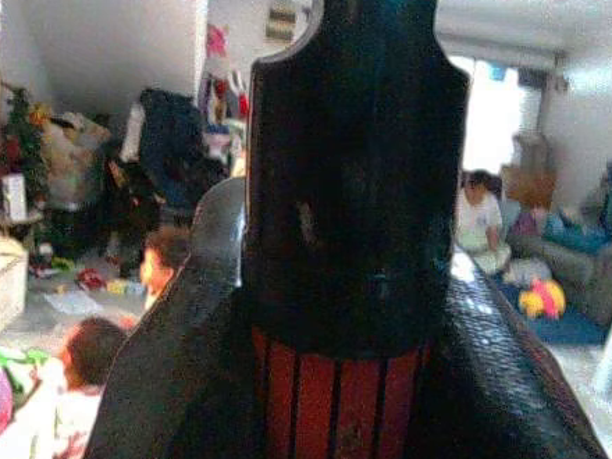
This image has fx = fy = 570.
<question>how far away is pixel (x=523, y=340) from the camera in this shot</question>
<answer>About 6.3 cm from the camera.</answer>
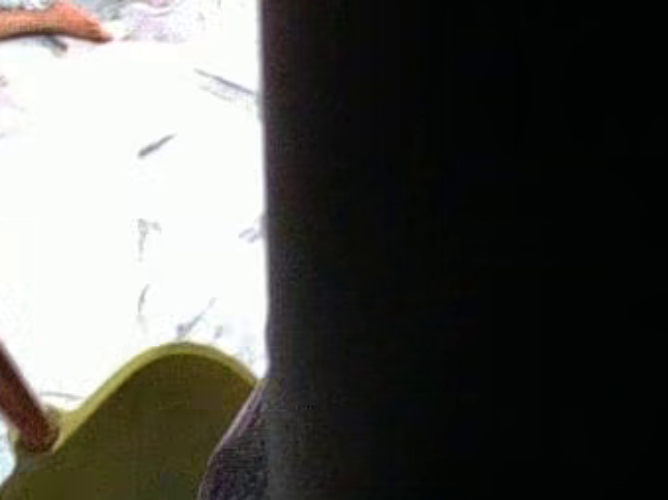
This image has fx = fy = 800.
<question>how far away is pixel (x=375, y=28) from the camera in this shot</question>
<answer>About 5.9 cm from the camera.</answer>
